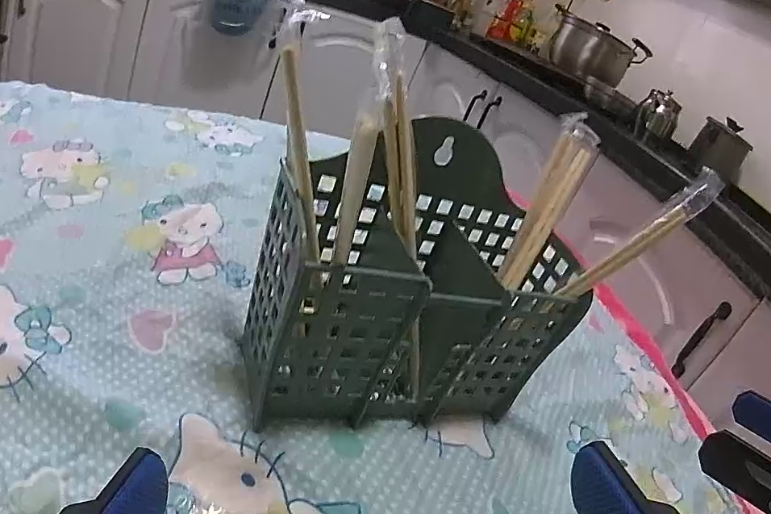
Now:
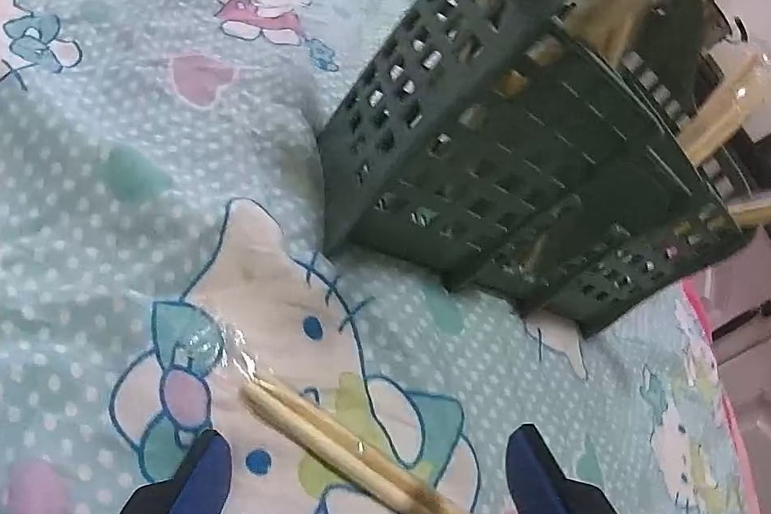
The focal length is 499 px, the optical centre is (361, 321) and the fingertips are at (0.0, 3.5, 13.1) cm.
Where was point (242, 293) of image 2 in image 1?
[201, 469]
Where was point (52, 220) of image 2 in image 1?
[84, 449]
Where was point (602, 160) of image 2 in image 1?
[405, 317]
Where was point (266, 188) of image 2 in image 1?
[206, 398]
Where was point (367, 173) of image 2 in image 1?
[261, 374]
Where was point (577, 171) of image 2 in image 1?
[392, 329]
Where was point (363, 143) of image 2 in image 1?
[257, 352]
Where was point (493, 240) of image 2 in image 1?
[364, 388]
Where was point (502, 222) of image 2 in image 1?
[363, 375]
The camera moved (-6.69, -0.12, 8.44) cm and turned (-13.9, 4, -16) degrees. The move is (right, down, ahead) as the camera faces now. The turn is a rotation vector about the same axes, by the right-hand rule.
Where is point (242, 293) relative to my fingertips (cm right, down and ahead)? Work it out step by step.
Same point in image 1: (201, 469)
Lens distortion: too large to triangulate
Estimated depth ≈ 13.7 cm
Right of the camera = (x − centre x) × depth / focal length = (242 − 361) × 13.7 / 499 = -3.3 cm
Down from the camera = (y − centre y) × depth / focal length = (293 − 321) × 13.7 / 499 = -0.8 cm
Offset = (right, down, depth) − fingertips = (-3.3, -0.8, 13.7) − (0.0, 3.5, 13.1) = (-3.3, -4.3, 0.6) cm
Between the fingers? no
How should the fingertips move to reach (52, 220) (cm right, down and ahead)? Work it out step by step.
Same point in image 1: (84, 449)
Lens distortion: too large to triangulate
Estimated depth ≈ 11.2 cm
Right of the camera ≈ -8.2 cm
Down from the camera ≈ -2.7 cm
Offset = (right, down, depth) − fingertips = (-8.2, -2.7, 11.2) − (0.0, 3.5, 13.1) = (-8.2, -6.2, -1.9) cm
Between the fingers? no
